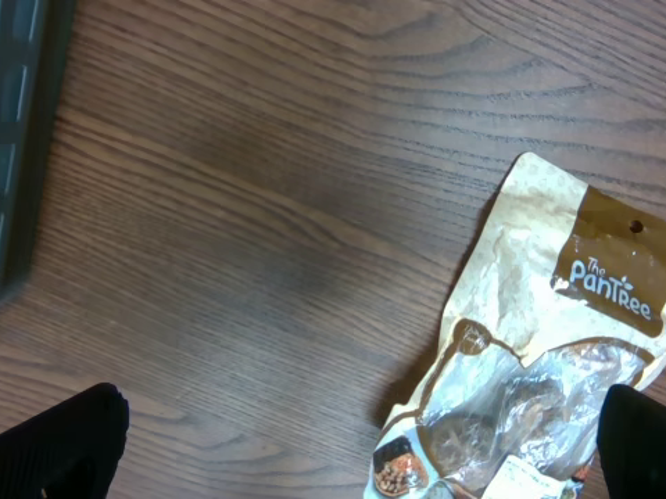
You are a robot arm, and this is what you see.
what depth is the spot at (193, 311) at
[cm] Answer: 28.6 cm
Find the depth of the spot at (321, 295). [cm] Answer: 27.7 cm
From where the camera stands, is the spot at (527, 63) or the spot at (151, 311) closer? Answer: the spot at (527, 63)
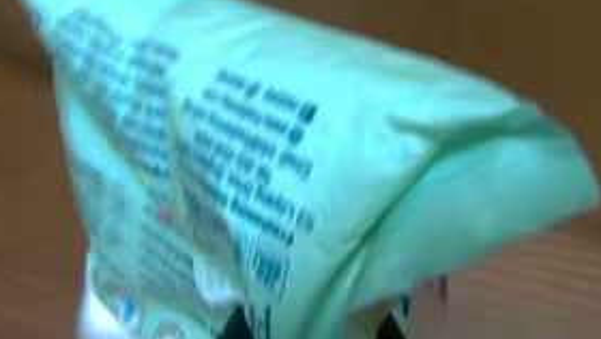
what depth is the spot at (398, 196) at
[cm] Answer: 7.3 cm
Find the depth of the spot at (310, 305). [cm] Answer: 7.5 cm
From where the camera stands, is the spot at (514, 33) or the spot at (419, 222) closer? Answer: the spot at (419, 222)
